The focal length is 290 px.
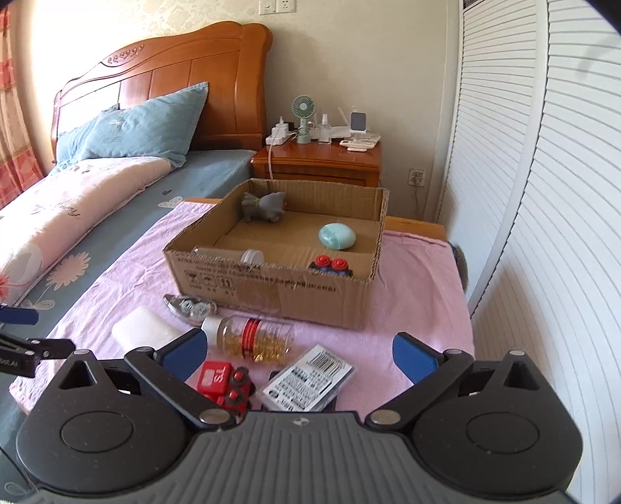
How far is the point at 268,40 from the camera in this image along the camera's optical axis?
96.7 centimetres

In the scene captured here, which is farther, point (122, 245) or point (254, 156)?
point (254, 156)

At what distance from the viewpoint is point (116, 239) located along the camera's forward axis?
66.3 centimetres

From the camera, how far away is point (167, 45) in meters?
1.022

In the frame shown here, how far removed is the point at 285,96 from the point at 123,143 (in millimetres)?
771

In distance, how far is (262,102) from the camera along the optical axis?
3.578ft

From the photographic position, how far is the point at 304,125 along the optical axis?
1.112 meters

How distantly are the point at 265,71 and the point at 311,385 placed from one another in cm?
135.5

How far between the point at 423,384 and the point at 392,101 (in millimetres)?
1351

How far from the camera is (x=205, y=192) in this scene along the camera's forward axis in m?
0.862

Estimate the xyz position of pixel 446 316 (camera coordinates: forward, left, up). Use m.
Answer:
(0.323, -0.179, -0.062)

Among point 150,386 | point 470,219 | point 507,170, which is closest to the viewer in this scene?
point 150,386

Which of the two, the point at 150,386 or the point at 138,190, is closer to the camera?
the point at 150,386

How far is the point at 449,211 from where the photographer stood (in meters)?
1.127

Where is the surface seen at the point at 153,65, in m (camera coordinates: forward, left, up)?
(1.079, 0.768, 1.041)

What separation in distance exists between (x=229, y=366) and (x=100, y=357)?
0.628 ft

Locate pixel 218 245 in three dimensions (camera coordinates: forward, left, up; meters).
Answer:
(0.430, 0.128, 0.032)

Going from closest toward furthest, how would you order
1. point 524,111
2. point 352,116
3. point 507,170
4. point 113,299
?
1. point 113,299
2. point 524,111
3. point 507,170
4. point 352,116

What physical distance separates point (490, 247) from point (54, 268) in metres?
1.199

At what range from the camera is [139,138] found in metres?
0.985

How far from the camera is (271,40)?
978 millimetres

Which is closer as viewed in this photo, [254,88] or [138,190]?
[138,190]

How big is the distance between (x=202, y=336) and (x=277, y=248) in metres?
0.300
